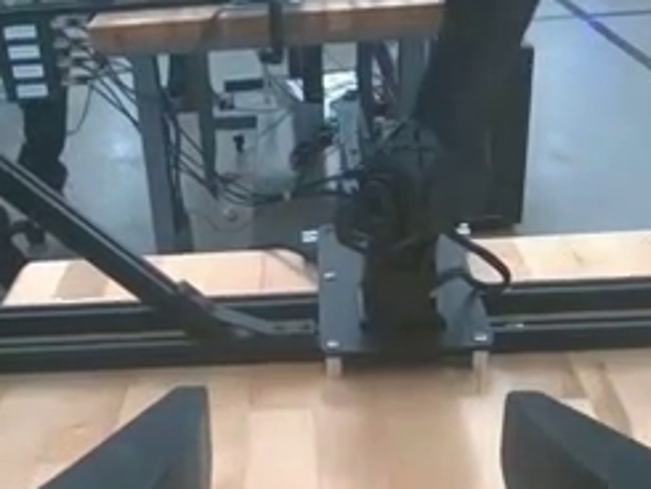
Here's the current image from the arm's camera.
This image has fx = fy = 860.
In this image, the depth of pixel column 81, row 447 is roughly 57 centimeters.
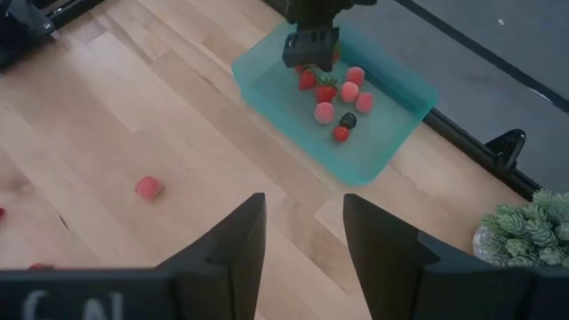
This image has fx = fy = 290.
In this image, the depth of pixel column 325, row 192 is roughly 43 centimeters.
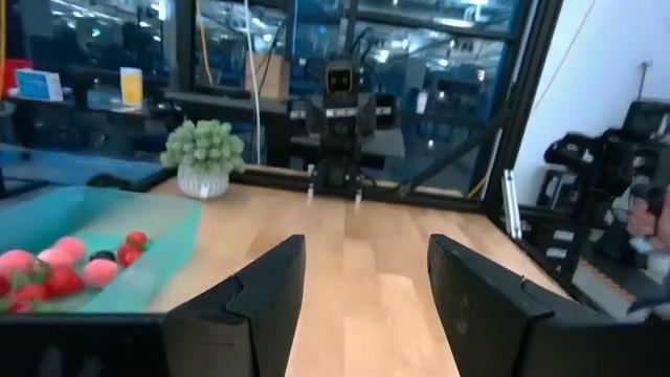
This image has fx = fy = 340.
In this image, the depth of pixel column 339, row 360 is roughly 32 centimeters.
